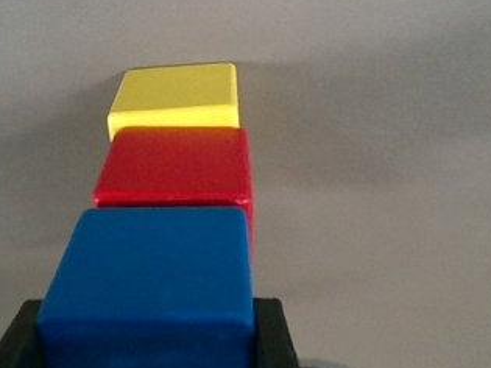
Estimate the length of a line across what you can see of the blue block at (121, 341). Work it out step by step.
Physical size ≈ 4.7 cm
Opposite edges: (42, 341), (253, 341)
Size in pixels = 253 − 42 = 211 px
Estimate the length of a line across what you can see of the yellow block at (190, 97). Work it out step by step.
Physical size ≈ 5.0 cm
Opposite edges: (112, 104), (238, 93)
Size in pixels = √((238 − 112)² + (104 − 93)²) = 126 px
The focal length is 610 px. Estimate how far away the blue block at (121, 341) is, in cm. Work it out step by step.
Distance = focal length × physical size / size in pixels = 610 × 4.7 / 211 = 13.6 cm
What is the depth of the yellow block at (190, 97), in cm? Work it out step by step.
Distance = focal length × physical size / size in pixels = 610 × 5.0 / 126 = 24.2 cm
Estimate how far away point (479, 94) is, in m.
0.266
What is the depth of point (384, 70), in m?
0.265
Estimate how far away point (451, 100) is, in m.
0.268
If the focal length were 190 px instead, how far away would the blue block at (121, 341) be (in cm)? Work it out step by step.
Distance = focal length × physical size / size in pixels = 190 × 4.7 / 211 = 4.2 cm
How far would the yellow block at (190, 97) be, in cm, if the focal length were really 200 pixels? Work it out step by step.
Distance = focal length × physical size / size in pixels = 200 × 5.0 / 126 = 7.9 cm
